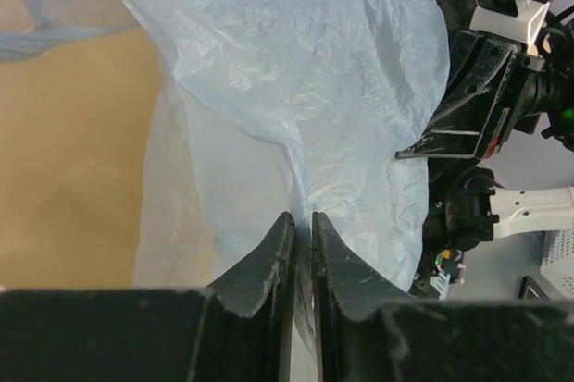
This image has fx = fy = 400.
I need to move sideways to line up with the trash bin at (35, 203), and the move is 27.7 cm left.
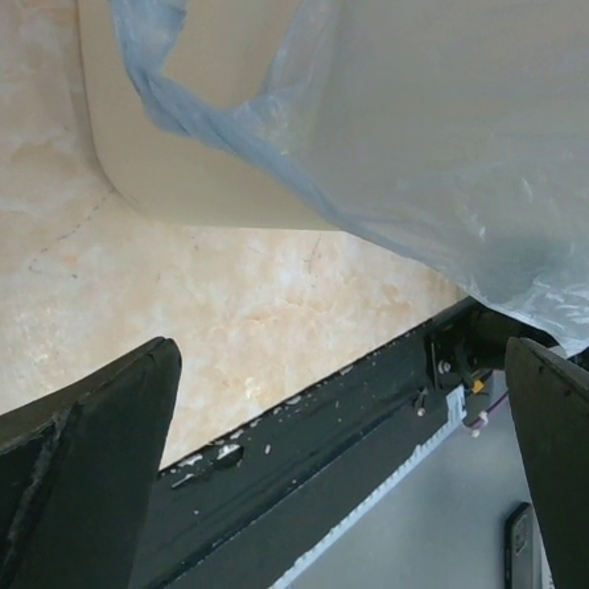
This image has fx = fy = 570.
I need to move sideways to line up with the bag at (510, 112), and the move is 4.2 cm right.
